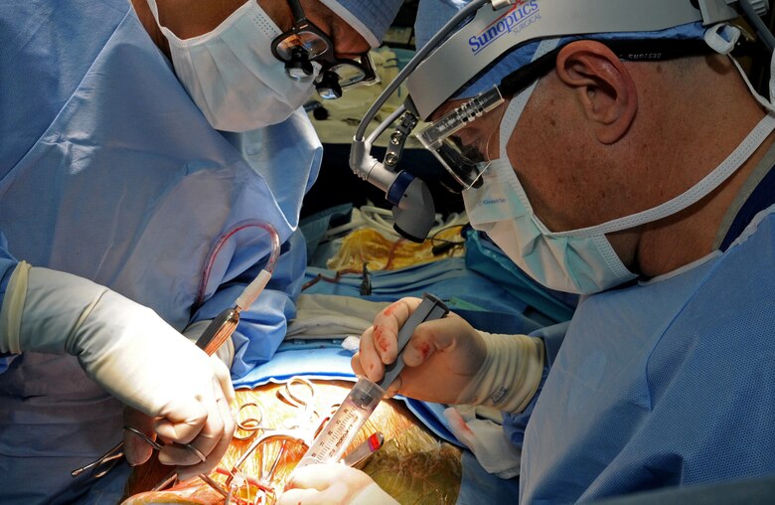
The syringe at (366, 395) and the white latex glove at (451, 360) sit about 94 mm from each other.
